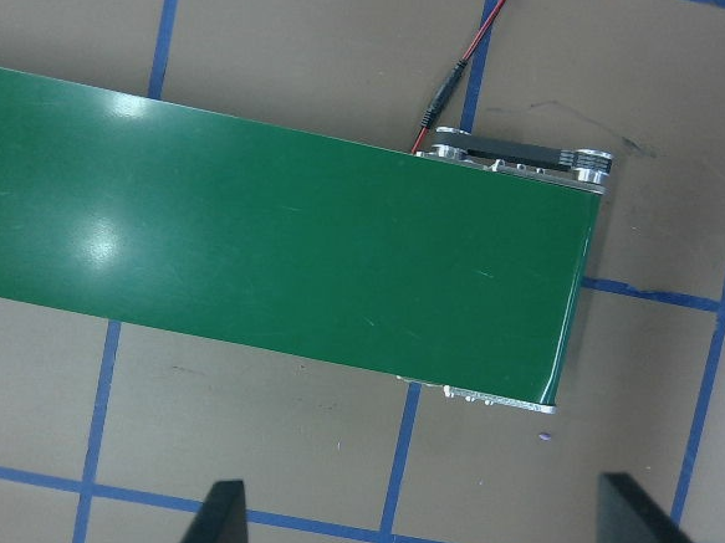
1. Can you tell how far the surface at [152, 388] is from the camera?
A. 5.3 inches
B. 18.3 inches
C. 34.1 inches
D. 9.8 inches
B
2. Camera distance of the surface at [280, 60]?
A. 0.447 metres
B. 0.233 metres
A
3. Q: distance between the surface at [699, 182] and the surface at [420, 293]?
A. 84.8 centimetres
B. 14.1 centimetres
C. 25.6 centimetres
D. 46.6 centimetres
C
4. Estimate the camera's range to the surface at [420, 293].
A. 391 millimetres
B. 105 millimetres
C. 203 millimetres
A
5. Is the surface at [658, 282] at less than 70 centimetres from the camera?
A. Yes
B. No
A
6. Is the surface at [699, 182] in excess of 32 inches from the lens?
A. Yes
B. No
B
